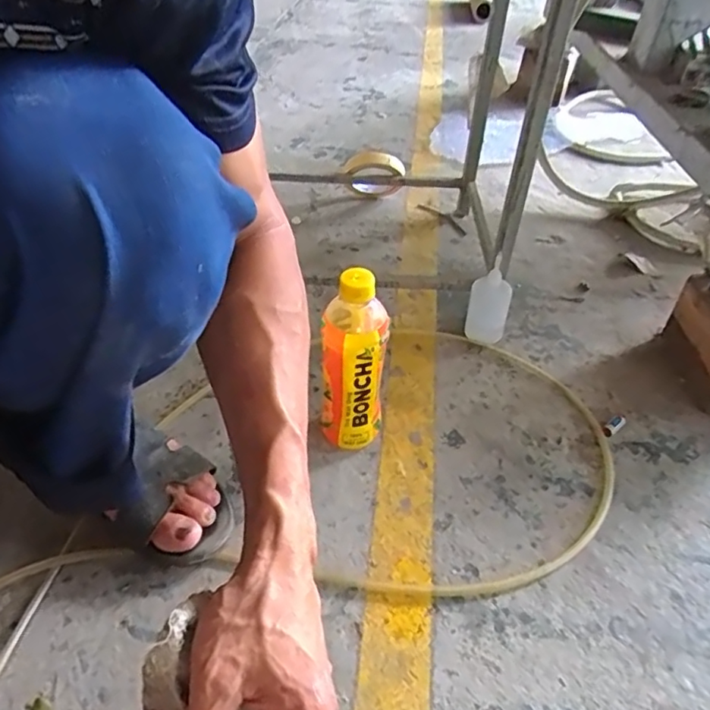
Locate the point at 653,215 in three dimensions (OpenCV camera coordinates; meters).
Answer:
(0.488, -0.227, 0.935)

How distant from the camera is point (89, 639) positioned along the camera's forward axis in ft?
1.53

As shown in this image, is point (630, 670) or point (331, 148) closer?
point (630, 670)

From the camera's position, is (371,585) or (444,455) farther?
(444,455)

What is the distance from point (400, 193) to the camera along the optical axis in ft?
3.34

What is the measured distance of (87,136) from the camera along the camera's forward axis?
209mm

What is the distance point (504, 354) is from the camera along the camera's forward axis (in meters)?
0.72

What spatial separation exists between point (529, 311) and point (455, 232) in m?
0.20

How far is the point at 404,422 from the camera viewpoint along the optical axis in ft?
2.11

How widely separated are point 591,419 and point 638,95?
504 mm

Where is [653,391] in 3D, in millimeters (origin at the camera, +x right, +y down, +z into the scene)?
(357, 44, 683)

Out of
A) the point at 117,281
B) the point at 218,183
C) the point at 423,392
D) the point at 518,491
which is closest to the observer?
the point at 117,281

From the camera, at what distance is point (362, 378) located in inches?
21.33

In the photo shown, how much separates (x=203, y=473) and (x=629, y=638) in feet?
1.31

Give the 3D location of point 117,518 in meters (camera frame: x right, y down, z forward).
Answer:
(-0.213, 0.147, 0.514)

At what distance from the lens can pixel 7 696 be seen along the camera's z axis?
43.3 cm

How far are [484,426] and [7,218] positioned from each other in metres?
0.53

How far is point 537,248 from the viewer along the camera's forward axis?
919mm

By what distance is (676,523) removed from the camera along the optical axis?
1.811ft

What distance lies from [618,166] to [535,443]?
2.251 ft

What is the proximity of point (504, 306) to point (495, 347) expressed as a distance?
52mm

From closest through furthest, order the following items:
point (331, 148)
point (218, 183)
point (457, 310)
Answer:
point (218, 183) → point (457, 310) → point (331, 148)

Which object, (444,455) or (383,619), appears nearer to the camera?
(383,619)
